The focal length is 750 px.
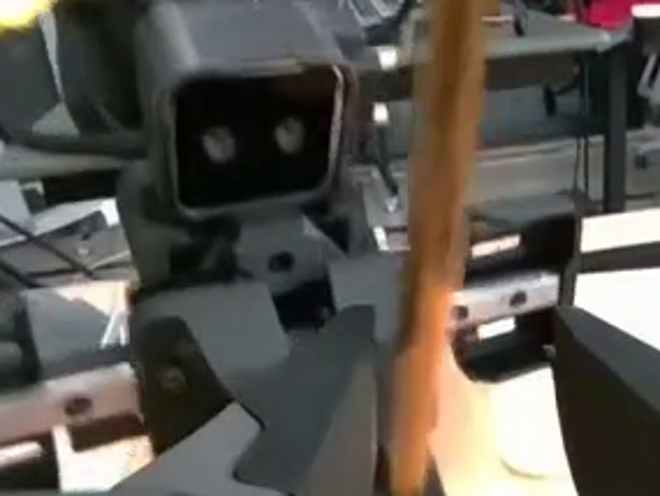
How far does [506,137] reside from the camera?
3432 millimetres

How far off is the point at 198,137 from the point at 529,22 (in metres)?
0.897

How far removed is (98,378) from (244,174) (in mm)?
59

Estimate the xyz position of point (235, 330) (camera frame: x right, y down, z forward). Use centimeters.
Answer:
(-2.0, 1.8, 17.0)

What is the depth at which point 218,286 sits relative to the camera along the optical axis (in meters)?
0.178

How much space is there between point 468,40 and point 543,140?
353.3cm

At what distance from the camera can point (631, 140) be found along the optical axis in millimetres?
3295

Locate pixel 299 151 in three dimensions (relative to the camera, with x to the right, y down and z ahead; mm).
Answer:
(-7, -25, 191)

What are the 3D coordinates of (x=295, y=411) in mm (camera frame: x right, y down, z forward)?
(-3, 16, 73)

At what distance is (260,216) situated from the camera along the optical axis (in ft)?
0.647

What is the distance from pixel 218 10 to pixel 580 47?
80.9cm

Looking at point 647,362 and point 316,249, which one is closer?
point 647,362

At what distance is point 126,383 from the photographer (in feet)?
0.609

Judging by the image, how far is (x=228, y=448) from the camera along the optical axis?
0.219 ft

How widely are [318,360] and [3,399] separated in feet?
0.389

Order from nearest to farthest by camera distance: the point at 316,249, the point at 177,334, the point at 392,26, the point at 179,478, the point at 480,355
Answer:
the point at 179,478, the point at 177,334, the point at 316,249, the point at 480,355, the point at 392,26

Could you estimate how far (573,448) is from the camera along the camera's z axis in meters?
0.094

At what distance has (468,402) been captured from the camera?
484 millimetres

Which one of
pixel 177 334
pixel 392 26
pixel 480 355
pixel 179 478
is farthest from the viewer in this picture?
pixel 392 26

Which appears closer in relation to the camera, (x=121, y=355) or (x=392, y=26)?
(x=121, y=355)

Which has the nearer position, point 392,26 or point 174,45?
point 174,45

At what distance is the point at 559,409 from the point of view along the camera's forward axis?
9.9 cm
